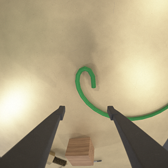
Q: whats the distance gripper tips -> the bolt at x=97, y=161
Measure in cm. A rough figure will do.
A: About 19 cm.
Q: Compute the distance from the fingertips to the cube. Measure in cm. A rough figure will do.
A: About 10 cm.
